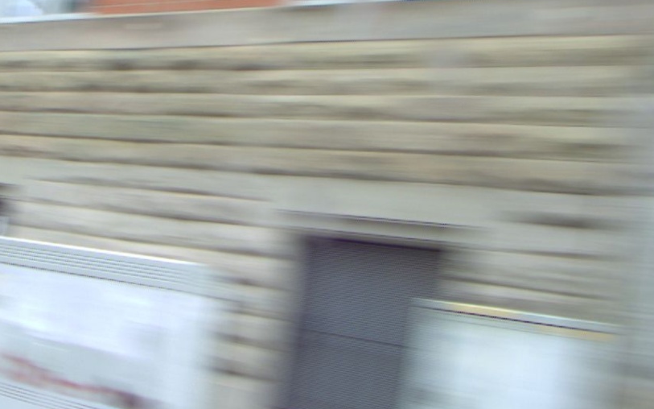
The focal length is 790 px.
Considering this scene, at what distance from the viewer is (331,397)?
5326 mm

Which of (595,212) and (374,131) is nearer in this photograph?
(595,212)

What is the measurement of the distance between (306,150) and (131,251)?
1.50m

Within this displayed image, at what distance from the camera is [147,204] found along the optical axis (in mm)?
5804

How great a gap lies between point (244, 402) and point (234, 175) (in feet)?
4.98

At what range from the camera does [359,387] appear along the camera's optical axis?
5362mm

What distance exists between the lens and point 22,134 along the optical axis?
6.39 metres

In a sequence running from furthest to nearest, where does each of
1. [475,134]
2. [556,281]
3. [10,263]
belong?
[10,263] → [475,134] → [556,281]

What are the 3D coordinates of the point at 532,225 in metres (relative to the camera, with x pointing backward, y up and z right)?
(-4.87, -0.13, 1.14)

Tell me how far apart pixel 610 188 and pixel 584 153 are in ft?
0.79

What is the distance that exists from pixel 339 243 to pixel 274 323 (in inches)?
27.2

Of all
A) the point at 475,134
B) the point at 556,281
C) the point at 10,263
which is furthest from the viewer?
the point at 10,263

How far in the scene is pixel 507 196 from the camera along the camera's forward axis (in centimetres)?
496

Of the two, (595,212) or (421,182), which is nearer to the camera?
(595,212)

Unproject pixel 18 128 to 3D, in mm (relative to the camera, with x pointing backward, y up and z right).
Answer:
(-6392, 633, -2558)

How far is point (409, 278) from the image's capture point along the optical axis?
5.35 m

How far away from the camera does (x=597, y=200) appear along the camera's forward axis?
4.80m

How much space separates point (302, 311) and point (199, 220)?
96 centimetres

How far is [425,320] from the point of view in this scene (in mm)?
5295

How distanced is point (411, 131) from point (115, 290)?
7.00 ft

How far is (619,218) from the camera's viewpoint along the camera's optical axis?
15.4ft

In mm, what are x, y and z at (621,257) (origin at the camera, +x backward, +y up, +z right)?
(-4627, -288, 1532)

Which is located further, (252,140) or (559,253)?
(252,140)
